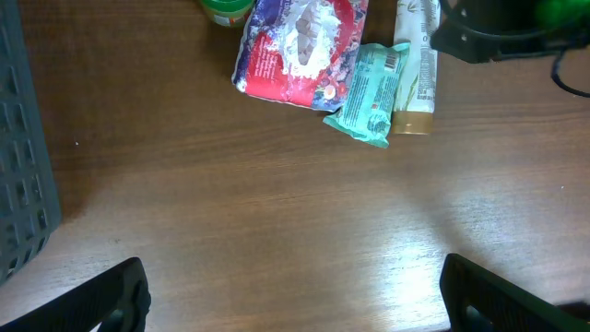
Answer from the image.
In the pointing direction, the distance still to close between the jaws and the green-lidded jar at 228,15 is 26.7cm.
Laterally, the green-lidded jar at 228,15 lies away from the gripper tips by 6.9cm left.
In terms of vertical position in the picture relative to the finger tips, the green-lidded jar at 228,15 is further up.
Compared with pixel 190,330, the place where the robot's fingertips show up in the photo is higher.
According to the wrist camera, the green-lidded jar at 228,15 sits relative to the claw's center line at 7.7cm up.
